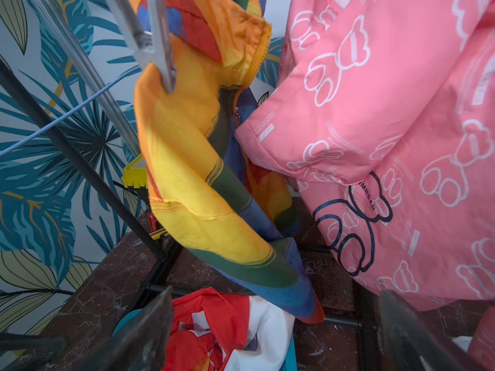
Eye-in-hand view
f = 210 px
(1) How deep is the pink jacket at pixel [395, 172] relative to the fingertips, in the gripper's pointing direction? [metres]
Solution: Roughly 0.149 metres.
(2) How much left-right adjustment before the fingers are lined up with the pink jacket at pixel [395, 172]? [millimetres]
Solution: It's 130 millimetres right.
